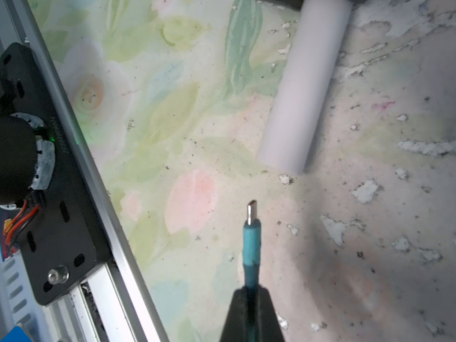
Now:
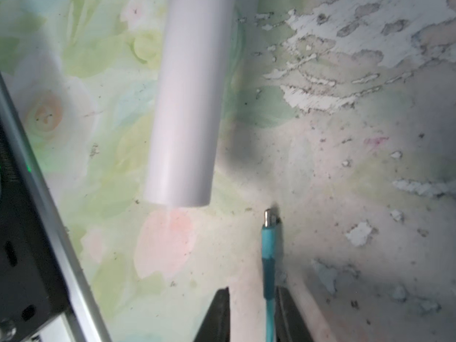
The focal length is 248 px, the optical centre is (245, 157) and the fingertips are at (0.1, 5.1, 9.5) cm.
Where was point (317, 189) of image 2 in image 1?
[327, 151]
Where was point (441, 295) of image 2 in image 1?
[443, 246]
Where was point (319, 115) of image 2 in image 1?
[329, 84]
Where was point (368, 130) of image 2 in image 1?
[375, 96]
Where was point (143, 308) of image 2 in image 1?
[172, 258]
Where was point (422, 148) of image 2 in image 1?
[427, 110]
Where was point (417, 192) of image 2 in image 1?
[422, 151]
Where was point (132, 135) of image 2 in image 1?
[162, 110]
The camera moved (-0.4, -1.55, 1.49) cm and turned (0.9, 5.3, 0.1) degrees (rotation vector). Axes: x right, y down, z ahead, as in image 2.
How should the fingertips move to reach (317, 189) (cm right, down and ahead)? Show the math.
Match in image 1: (327, 151)
Lens distortion: small, but non-square pixels can throw off triangulation
Estimated depth ≈ 12.3 cm
Right of the camera ≈ 3.6 cm
Down from the camera ≈ 1.4 cm
Offset = (right, down, depth) - fingertips = (3.6, 1.4, 12.3) - (0.1, 5.1, 9.5) = (3.5, -3.7, 2.8) cm
Between the fingers? no
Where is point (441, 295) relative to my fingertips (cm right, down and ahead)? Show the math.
Match in image 1: (443, 246)
Lens distortion: small
With the camera's turn undone = (443, 246) rotated by (-0.9, -5.3, -0.1) degrees = (409, 244)
Shift in y = 244 - 295 = -51 px
Pixels from centre = 244 - 157 = 87 px
Depth = (focal length · move down - pixels from centre · move ahead) / shift = (248 · (-1.55) - 87 · 1.49) / (-51) = (-384.4 - 129.63) / (-51) = -514.03 / (-51) = 10.1 cm
Right of the camera ≈ 8.0 cm
Down from the camera ≈ 5.3 cm
Offset = (right, down, depth) - fingertips = (8.0, 5.3, 10.1) - (0.1, 5.1, 9.5) = (7.9, 0.2, 0.6) cm
Between the fingers? no
